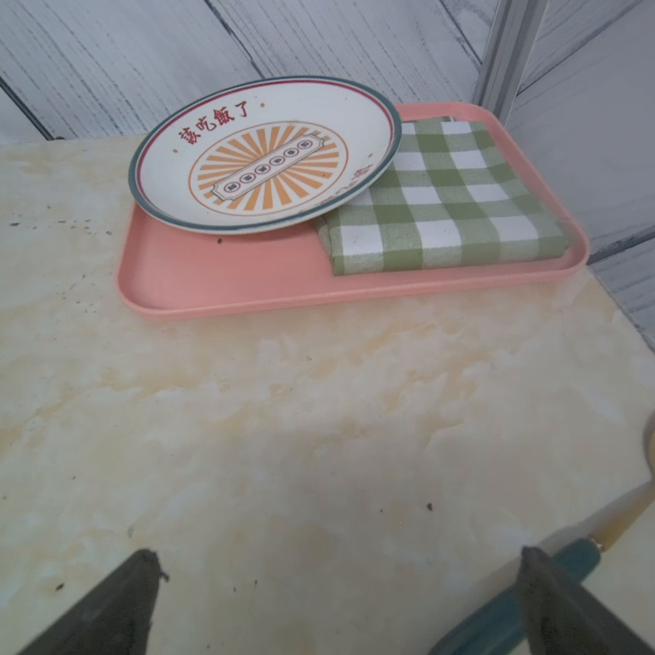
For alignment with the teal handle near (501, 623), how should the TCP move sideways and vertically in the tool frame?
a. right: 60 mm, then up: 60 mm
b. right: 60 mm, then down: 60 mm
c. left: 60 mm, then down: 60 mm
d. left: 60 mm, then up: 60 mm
b.

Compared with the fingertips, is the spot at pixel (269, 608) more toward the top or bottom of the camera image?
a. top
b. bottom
b.

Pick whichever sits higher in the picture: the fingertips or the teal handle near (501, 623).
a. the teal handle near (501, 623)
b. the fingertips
b.

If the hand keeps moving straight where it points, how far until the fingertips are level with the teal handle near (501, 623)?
17 mm

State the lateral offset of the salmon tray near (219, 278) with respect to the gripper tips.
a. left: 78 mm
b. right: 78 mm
a.

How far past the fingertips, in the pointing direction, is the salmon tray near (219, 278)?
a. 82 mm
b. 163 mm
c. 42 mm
b.

